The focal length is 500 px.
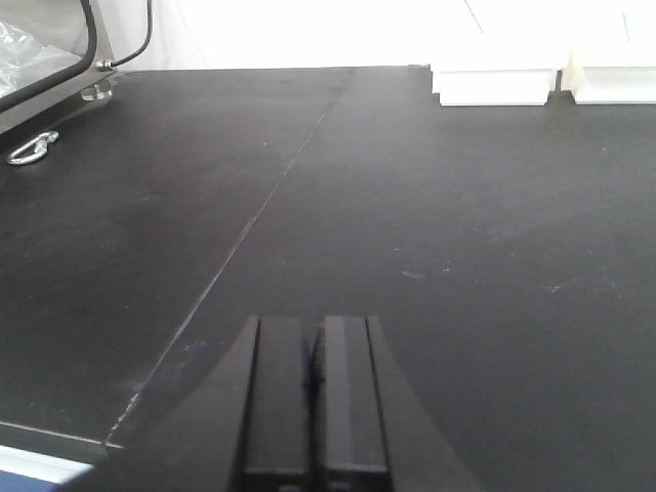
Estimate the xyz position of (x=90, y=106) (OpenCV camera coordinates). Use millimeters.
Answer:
(-376, -195, 851)

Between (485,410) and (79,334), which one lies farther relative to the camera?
(79,334)

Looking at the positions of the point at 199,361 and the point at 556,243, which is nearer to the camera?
the point at 199,361

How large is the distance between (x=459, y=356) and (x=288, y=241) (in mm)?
181

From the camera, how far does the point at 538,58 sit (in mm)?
616

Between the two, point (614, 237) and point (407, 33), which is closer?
point (614, 237)

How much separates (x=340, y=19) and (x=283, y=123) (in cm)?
29.3

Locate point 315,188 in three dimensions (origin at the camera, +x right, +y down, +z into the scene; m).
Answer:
(-0.001, -0.035, 0.512)

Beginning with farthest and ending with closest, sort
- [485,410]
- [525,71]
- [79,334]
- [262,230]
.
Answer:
[525,71], [262,230], [79,334], [485,410]

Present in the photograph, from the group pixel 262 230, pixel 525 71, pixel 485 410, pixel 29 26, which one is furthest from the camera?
pixel 29 26

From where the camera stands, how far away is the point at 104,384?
0.31 meters

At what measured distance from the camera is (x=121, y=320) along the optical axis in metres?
0.36

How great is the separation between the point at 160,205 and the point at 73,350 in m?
0.20

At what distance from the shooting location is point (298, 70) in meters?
0.92

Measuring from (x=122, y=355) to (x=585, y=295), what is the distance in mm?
303

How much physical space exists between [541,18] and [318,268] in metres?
0.65

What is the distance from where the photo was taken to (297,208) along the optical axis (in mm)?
477

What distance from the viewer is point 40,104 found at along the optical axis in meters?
0.75

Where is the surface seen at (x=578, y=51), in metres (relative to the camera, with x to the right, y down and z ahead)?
(0.308, -0.201, 0.600)

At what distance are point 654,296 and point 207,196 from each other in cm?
38.9

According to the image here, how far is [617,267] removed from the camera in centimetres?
35.5

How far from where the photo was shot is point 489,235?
1.329ft

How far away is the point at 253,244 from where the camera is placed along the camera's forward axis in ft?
1.42
